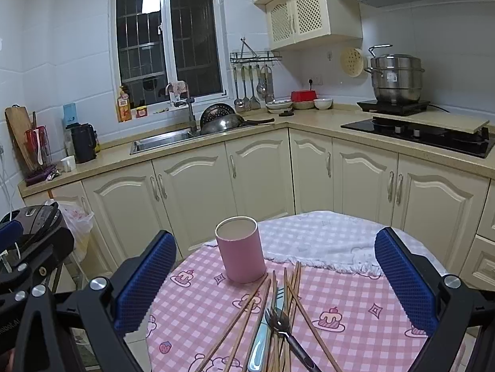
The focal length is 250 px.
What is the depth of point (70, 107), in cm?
120.5
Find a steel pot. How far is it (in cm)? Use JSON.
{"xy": [396, 74], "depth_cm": 102.5}
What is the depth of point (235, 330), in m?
0.33
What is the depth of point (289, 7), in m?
1.60
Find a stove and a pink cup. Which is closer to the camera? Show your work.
Stove: pixel (476, 145), depth ≈ 77.1 cm
Pink cup: pixel (232, 249), depth ≈ 40.9 cm
Comparison: 40.9 < 77.1
Closer to the camera: pink cup
